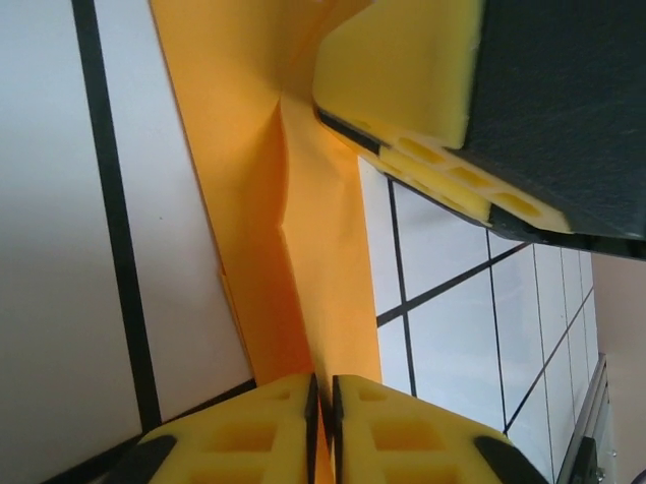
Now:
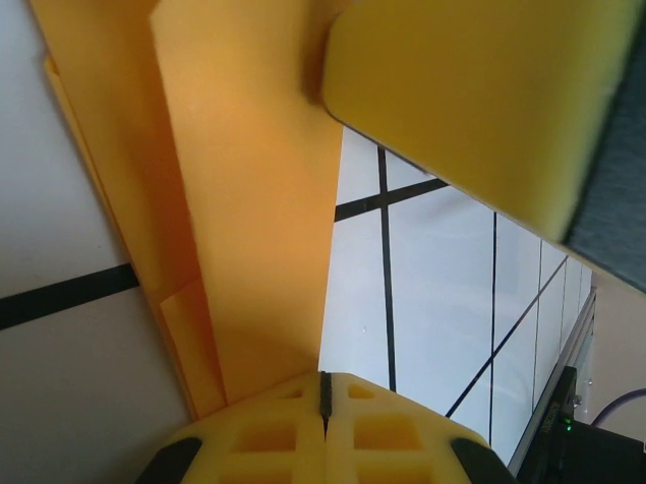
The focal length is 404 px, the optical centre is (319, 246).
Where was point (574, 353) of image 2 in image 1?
[591, 423]
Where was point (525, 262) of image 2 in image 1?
[527, 337]
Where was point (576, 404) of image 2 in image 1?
[600, 477]
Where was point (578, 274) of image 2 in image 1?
[582, 340]
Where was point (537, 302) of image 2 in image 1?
[544, 373]
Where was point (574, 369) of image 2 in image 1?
[592, 440]
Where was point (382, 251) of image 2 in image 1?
[406, 340]
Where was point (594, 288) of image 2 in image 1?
[603, 354]
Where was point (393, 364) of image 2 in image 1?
hidden
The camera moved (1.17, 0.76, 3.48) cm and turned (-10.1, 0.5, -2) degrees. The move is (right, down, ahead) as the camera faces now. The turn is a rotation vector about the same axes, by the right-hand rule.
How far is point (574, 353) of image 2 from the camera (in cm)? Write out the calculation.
In image 1: (591, 423)
Lens distortion: small
With the camera's turn undone = (591, 423) rotated by (10.1, -0.5, 2) degrees = (565, 351)
Shift in x = 565 - 574 = -9 px, too small to triangulate
Estimated depth ≈ 44.5 cm
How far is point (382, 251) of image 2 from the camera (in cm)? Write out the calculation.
In image 1: (406, 340)
Lens distortion: small
With the camera's turn undone = (406, 340) rotated by (10.1, -0.5, 2) degrees = (398, 270)
Shift in y = 270 - 251 = 19 px
Pixels from centre = 270 - 246 = 24 px
Depth = (focal length * move down - pixels from centre * move ahead) / shift = (404 * 0.76 - 24 * 3.48) / 19 = (307.04 - 83.52) / 19 = 223.52 / 19 = 11.8 cm
